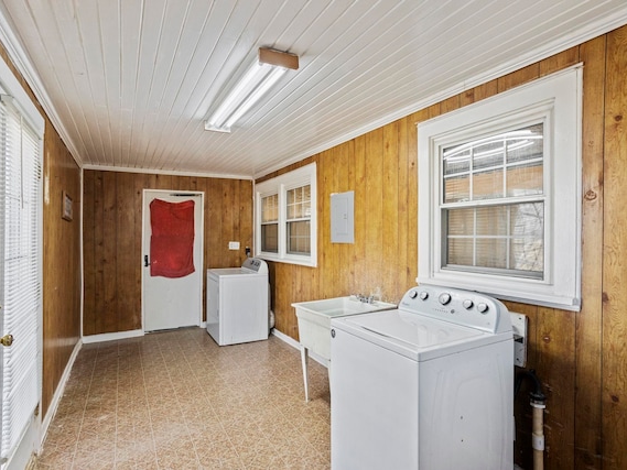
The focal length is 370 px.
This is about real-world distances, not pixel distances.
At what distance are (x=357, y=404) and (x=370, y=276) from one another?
4.72 ft

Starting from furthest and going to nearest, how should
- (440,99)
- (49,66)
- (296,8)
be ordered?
1. (440,99)
2. (49,66)
3. (296,8)

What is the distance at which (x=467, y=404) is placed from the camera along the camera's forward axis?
5.51 feet

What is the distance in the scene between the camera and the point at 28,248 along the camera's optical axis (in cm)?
212

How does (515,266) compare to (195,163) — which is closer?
(515,266)

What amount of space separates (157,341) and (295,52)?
14.0 ft

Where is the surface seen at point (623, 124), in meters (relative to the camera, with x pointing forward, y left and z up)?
(1.64, -1.39, 0.49)

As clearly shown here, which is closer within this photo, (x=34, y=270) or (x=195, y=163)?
(x=34, y=270)

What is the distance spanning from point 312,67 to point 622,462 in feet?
8.12

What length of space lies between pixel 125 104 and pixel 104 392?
8.20ft

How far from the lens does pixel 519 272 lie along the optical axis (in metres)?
2.12

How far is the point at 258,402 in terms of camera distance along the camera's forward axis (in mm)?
3076

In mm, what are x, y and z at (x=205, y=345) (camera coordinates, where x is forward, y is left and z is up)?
(4674, 1383, -1412)

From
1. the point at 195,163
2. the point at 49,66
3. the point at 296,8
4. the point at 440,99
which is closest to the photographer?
the point at 296,8

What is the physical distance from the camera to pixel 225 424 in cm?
273

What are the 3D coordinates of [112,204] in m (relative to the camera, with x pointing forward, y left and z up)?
(5.05, 2.78, 0.43)

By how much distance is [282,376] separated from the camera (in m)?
3.62

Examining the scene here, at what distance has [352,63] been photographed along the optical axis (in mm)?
2079

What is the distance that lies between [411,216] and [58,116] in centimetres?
289

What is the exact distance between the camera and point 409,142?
279 centimetres

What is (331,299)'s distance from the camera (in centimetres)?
341

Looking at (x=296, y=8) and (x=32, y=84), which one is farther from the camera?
(x=32, y=84)

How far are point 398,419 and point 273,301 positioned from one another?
143 inches
